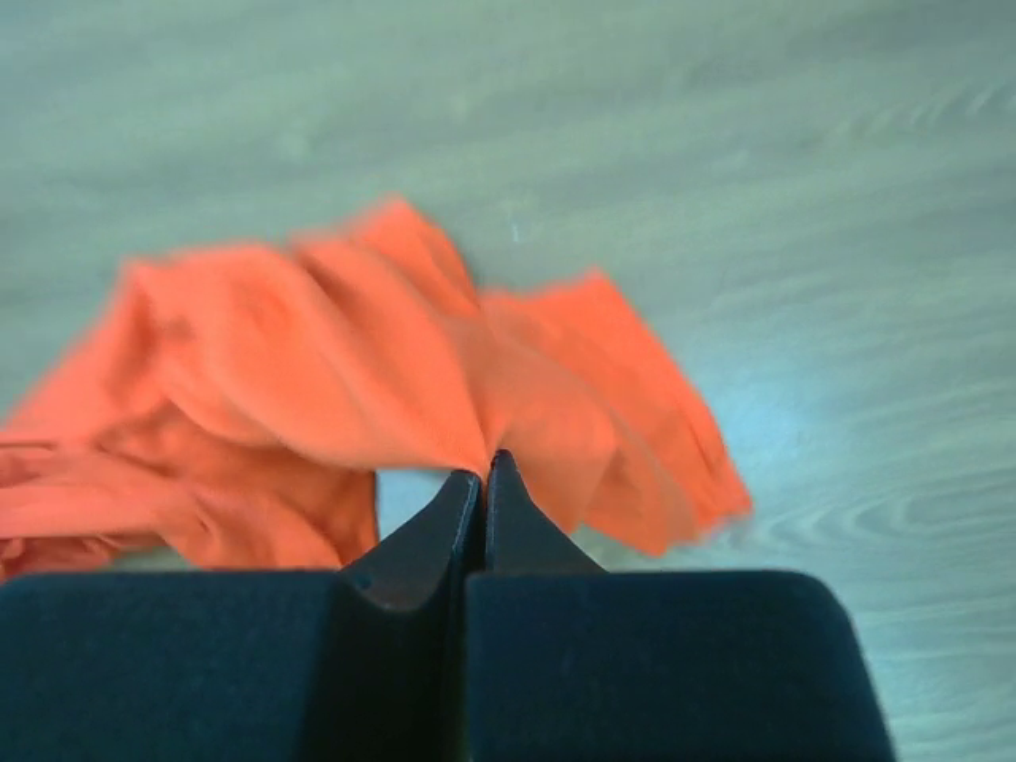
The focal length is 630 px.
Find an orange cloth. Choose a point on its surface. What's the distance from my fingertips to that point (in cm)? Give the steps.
Where the fingertips would meet: at (486, 467), depth ≈ 14.9 cm
Orange cloth: at (280, 416), depth ≈ 24.8 cm
Ahead = object depth - fingertip depth = 24.8 - 14.9 = 9.9 cm
Right of the fingertips ≈ -8.6 cm
Down from the fingertips ≈ -0.7 cm
Total distance = √(ahead² + right² + down²) = √(9.9² + (-8.6)² + (-0.7)²) = 13.1 cm
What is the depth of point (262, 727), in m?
0.029
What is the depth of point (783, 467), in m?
0.320
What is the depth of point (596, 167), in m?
0.371
